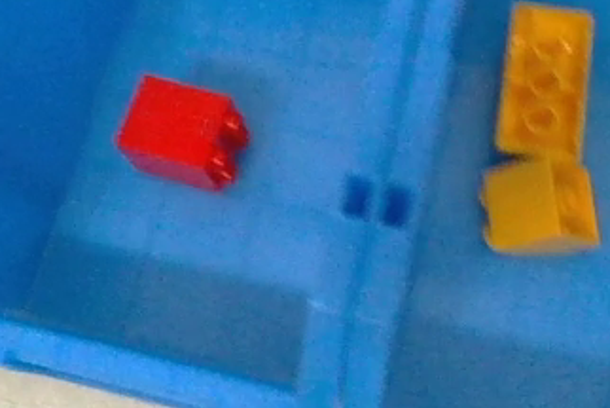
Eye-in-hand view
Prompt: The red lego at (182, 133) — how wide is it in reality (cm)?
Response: 4.7 centimetres

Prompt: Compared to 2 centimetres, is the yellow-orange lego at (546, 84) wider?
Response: yes

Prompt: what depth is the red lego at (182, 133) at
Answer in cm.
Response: 29.0 centimetres

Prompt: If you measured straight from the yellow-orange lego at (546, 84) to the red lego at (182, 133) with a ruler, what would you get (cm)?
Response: 14.5 centimetres

